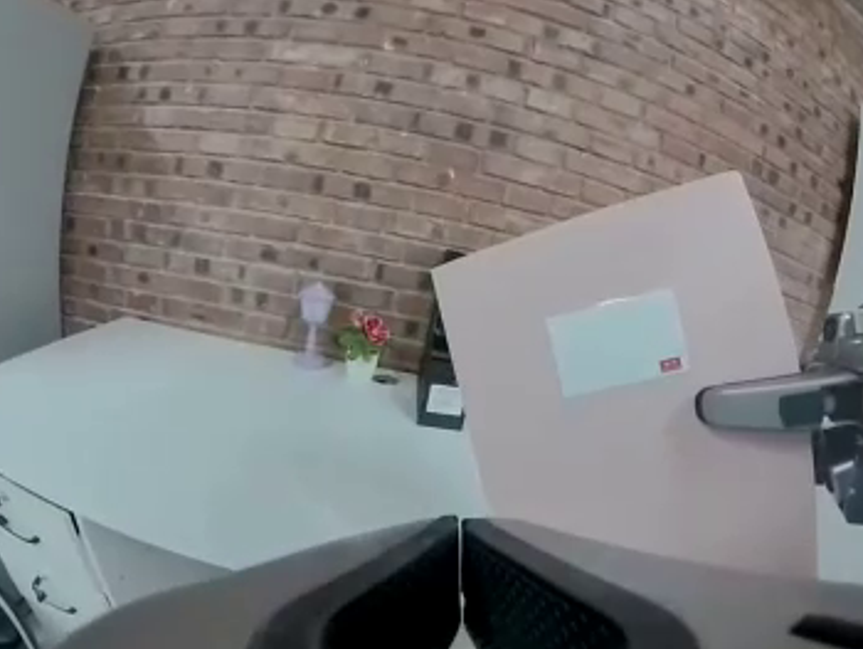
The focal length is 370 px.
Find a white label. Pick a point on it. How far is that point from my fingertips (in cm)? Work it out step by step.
Where the fingertips would meet: pixel (475, 511), depth ~ 11.0 cm
White label: pixel (627, 376), depth ~ 23.4 cm
Ahead = object depth - fingertip depth = 23.4 - 11.0 = 12.4 cm
Right of the fingertips ~ 11.0 cm
Down from the fingertips ~ -3.0 cm
Distance = sqrt(ahead**2 + right**2 + down**2) = sqrt(12.4**2 + 11.0**2 + (-3.0)**2) = 16.8 cm
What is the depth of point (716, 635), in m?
0.038
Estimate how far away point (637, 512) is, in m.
0.228
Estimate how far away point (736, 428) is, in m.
0.203
